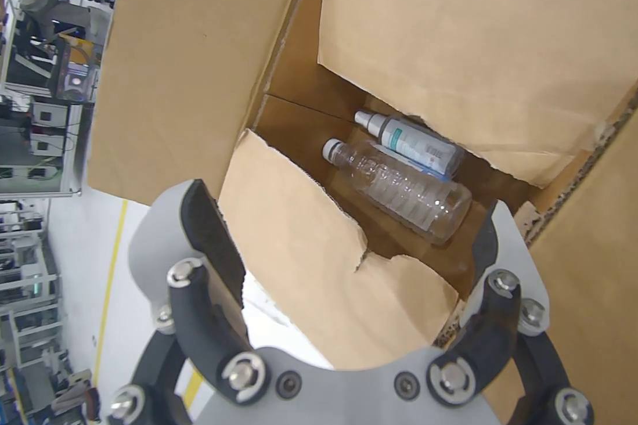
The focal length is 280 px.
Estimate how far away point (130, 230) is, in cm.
209.8
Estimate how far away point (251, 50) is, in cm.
23.9
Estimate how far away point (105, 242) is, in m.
2.36
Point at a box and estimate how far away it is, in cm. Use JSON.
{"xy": [454, 25], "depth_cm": 18.0}
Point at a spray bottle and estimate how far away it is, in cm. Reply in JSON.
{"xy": [413, 146], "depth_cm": 30.0}
